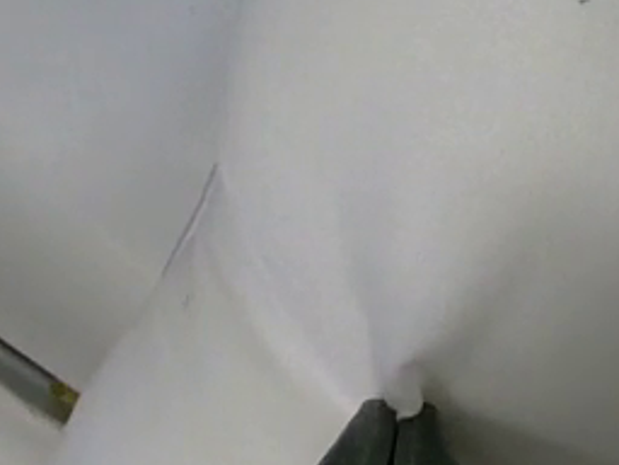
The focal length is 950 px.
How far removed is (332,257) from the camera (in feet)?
0.509

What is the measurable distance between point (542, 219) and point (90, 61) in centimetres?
23.9

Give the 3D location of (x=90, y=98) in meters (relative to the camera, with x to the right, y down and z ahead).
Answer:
(-0.075, -0.046, 0.347)

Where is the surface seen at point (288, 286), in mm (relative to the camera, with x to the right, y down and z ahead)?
(-3, 9, 163)

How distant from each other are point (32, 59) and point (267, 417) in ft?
0.735

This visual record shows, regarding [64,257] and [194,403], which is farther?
[64,257]

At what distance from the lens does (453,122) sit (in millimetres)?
141

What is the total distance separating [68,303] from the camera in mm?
381

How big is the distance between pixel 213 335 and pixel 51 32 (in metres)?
0.201

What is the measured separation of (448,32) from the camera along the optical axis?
0.141 metres

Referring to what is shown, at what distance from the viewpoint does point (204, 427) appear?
0.176m

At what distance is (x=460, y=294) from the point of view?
0.142m

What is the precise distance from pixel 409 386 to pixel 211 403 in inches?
1.74

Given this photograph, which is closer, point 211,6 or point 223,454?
point 223,454

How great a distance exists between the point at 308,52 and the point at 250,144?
19 mm

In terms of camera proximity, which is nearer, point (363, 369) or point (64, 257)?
point (363, 369)

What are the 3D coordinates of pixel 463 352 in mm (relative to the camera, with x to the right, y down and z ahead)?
(23, 18, 142)

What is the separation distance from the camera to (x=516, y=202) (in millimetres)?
137

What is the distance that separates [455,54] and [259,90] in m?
0.037

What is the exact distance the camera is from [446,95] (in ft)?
0.464

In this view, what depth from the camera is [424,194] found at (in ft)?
0.470
